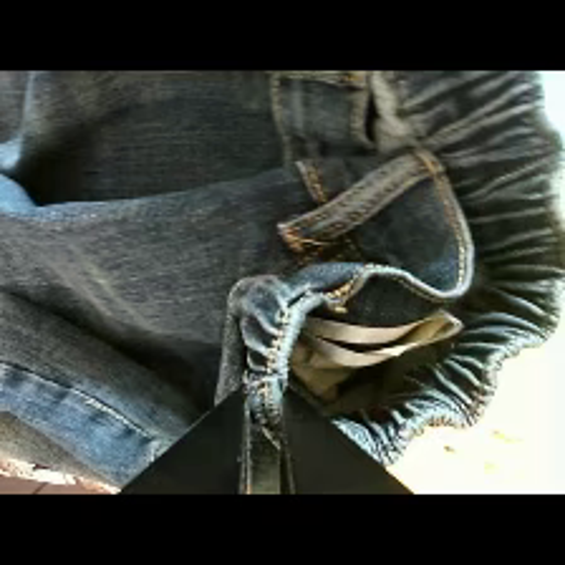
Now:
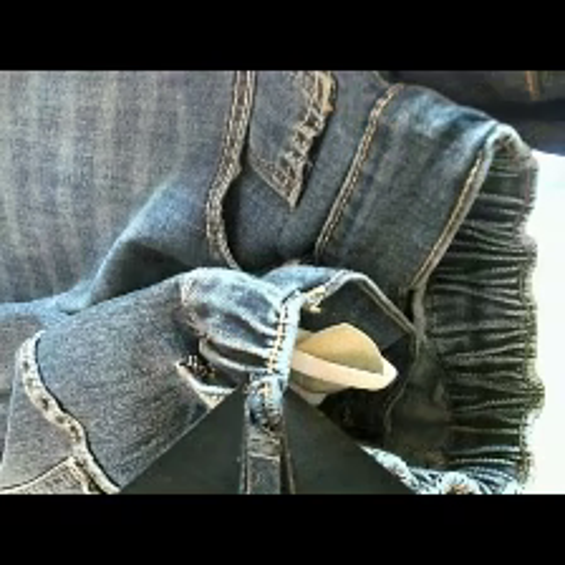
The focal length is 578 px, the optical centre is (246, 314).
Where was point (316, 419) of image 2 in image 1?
on the gripper
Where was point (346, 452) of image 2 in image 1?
on the gripper
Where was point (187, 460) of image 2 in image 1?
on the gripper
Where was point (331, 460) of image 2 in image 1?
on the gripper
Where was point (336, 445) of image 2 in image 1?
on the gripper
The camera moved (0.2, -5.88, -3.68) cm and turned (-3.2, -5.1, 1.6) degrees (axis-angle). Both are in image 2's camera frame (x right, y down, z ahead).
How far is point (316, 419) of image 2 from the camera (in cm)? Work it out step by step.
In image 1: it moves with the camera, so can't triangulate
Depth ≈ 16.7 cm
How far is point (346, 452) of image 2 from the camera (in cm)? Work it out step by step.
In image 1: it moves with the camera, so can't triangulate
Depth ≈ 14.6 cm
